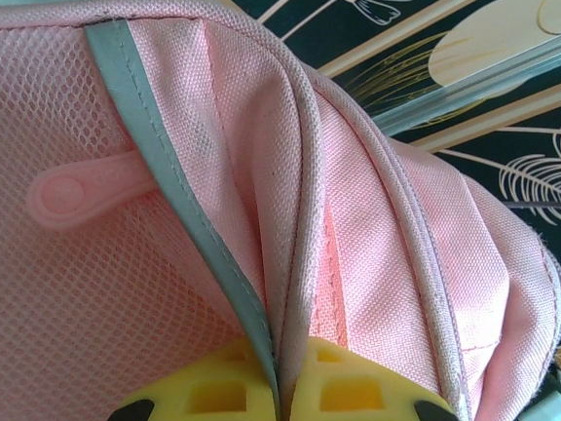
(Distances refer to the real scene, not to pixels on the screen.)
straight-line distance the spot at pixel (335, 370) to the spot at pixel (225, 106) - 7.1 cm
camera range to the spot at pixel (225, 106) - 10.4 cm
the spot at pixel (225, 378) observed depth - 7.0 cm
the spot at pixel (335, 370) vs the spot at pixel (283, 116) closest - the spot at pixel (335, 370)
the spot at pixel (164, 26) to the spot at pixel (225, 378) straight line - 8.7 cm
